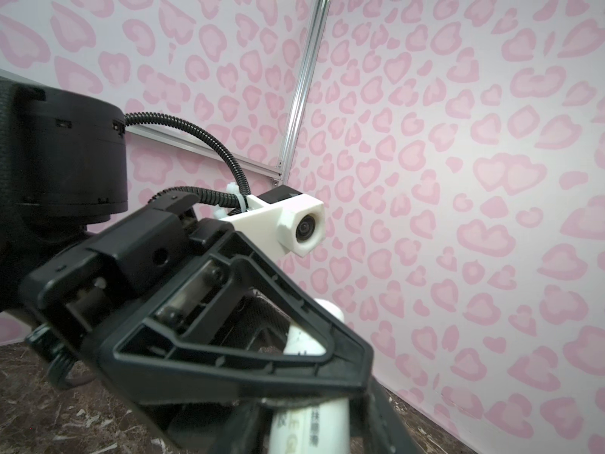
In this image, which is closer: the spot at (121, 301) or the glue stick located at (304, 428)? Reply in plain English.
Of the spot at (121, 301) and the glue stick located at (304, 428), the shallower in depth is the glue stick located at (304, 428).
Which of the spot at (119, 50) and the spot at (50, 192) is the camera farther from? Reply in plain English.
Of the spot at (119, 50) and the spot at (50, 192), the more distant from the viewpoint is the spot at (119, 50).
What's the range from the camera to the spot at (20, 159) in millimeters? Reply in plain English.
Seen from the camera, the spot at (20, 159) lies at a depth of 119 millimetres.
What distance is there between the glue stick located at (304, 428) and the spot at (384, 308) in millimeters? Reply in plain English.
The Euclidean distance from the glue stick located at (304, 428) to the spot at (384, 308) measures 605 millimetres.
